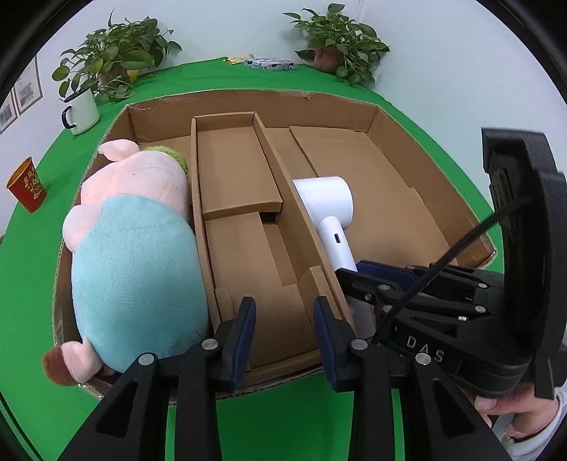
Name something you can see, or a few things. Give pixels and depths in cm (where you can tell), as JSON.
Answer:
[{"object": "white hair dryer", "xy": [326, 202], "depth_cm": 19.5}, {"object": "big open cardboard box", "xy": [392, 124], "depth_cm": 33.0}, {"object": "white enamel mug", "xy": [83, 110]}, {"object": "red cup", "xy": [26, 185]}, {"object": "narrow cardboard insert", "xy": [234, 170], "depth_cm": 20.2}, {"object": "small printed packet", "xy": [271, 65], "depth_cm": 63.1}]

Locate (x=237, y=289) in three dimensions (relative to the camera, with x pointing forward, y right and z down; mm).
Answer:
(147, -31, 31)

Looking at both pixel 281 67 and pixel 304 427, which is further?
pixel 281 67

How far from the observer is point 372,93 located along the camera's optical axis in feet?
2.41

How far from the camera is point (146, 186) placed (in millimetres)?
121

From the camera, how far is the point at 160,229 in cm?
10.7

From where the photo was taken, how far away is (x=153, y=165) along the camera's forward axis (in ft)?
0.46

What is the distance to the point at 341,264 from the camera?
0.18 metres

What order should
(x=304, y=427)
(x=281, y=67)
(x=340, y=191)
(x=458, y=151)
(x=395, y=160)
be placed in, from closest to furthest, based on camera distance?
(x=304, y=427) → (x=340, y=191) → (x=395, y=160) → (x=458, y=151) → (x=281, y=67)

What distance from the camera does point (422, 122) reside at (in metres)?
0.61

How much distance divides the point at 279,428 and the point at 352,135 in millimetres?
470

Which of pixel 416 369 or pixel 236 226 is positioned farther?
pixel 236 226

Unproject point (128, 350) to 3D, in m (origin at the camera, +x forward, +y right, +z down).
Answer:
(0.075, -0.073, 0.051)

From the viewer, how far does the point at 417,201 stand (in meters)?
0.31

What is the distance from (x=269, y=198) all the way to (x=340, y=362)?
0.15 m

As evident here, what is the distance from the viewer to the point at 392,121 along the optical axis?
325mm

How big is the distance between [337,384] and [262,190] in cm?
16.9

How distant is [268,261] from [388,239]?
173 millimetres
